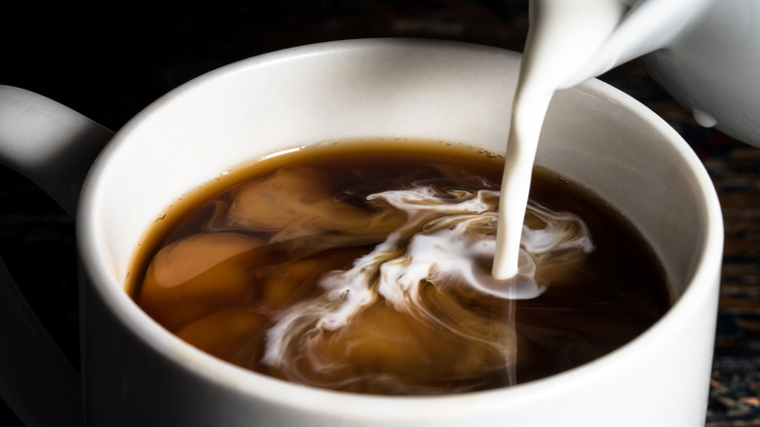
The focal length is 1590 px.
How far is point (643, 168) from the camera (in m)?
0.239
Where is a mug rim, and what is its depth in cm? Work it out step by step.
Position in the image: (350, 399)
Endpoints: (92, 277), (720, 257)
Span in pixels = √((720 − 92)² + (277 − 257)²) = 628 px
Real span ≈ 7.6 cm
Distance = focal length × real span ÷ span in pixels = 1590 × 7.6 ÷ 628 = 19.2 cm
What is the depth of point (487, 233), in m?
0.255
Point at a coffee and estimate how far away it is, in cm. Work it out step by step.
Position in the image: (393, 273)
Endpoints: (135, 257), (665, 285)
Span in pixels = √((665 − 135)² + (285 − 257)²) = 531 px
Real span ≈ 8.1 cm
Distance = focal length × real span ÷ span in pixels = 1590 × 8.1 ÷ 531 = 24.3 cm
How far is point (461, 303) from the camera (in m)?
0.235
